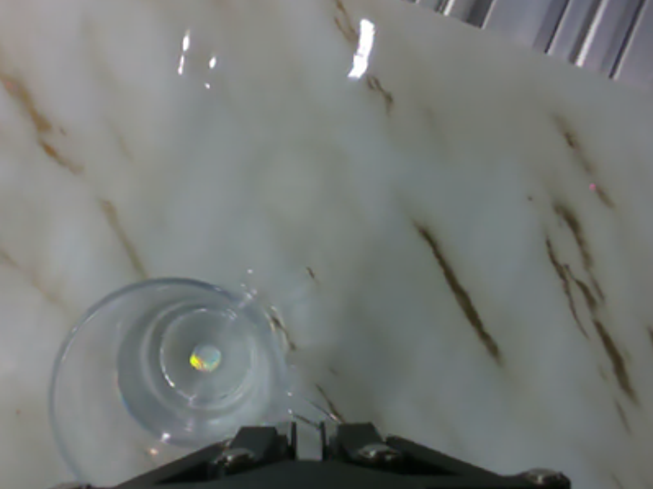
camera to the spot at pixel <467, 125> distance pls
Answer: 416 mm
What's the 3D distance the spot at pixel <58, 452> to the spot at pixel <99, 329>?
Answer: 72 mm
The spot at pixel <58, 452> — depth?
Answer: 410 mm
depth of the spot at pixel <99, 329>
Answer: 405 mm
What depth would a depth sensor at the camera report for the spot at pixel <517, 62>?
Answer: 417 mm
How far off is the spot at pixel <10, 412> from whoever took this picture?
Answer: 410 mm
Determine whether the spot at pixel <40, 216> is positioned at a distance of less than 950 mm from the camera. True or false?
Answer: true
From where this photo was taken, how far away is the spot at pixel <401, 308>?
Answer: 416 mm
